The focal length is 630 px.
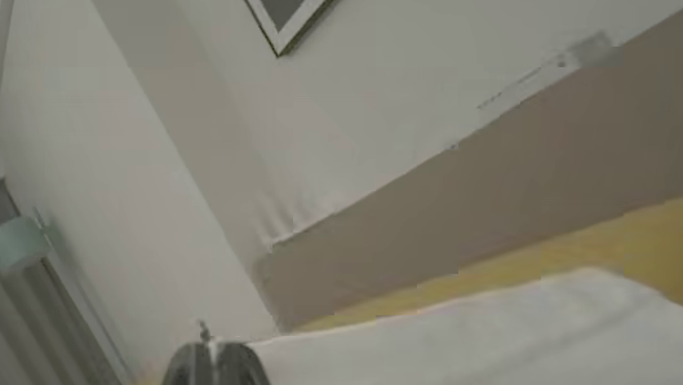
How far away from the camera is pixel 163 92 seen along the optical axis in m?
1.978

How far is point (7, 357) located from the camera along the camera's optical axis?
306.5 centimetres

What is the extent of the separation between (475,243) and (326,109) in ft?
2.286

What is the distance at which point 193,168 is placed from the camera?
6.350ft

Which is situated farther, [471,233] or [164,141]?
[164,141]

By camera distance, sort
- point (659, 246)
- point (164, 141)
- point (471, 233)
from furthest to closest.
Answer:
1. point (164, 141)
2. point (471, 233)
3. point (659, 246)

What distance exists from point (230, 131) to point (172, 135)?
7.83 inches

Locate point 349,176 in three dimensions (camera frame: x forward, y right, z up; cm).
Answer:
(186.2, 1.6, 4.2)

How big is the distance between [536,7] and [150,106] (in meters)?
1.110

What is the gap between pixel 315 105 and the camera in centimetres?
185.6

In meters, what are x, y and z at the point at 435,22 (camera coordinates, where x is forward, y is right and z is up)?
(1.530, 0.193, 0.362)

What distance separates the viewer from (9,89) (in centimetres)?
280.1

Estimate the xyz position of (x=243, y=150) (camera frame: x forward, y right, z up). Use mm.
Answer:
(2053, -316, 135)

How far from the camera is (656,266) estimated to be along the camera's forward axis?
2.577 feet

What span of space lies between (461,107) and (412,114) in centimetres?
14.0

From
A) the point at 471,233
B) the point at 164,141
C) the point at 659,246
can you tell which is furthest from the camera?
the point at 164,141

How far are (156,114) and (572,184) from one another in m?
1.257

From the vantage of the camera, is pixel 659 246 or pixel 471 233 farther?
pixel 471 233

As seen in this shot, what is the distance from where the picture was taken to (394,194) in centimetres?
140.8

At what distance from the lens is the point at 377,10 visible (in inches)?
63.87

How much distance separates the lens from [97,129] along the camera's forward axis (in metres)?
2.290

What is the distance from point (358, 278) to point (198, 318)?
92.9cm
